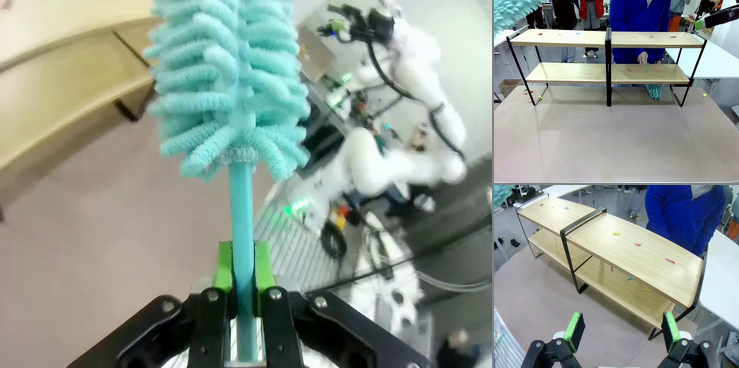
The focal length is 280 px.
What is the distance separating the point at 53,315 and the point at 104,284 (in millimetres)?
122

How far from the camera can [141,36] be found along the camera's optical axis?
1.868 ft

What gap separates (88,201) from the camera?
506mm

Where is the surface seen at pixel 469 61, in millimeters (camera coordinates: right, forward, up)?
(2714, 2347, 1542)

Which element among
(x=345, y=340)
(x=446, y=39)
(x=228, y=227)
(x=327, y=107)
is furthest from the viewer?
(x=446, y=39)

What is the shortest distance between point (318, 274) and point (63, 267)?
0.901 metres

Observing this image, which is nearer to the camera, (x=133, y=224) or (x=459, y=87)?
(x=133, y=224)

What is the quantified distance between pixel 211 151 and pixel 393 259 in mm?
1414

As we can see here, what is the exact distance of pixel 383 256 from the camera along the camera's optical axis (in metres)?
1.196

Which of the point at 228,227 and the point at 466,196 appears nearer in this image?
the point at 228,227

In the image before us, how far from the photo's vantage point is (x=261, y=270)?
0.123 meters

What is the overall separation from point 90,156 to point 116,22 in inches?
13.61

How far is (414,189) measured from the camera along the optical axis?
7.415ft

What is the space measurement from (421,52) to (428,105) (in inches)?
6.07

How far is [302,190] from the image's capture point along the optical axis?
106.9cm

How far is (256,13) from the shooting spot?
0.324 ft

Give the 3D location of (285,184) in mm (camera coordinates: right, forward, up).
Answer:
(161, 1160, 16)

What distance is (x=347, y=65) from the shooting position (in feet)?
8.849

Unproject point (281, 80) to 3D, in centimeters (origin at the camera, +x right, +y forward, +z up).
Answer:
(1.4, 10.4, 4.2)

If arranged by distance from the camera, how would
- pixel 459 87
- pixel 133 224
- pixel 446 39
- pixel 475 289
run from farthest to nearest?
pixel 459 87
pixel 446 39
pixel 475 289
pixel 133 224

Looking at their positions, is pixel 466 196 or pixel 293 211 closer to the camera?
pixel 293 211

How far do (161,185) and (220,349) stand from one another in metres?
0.587

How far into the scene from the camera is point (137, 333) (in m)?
0.087
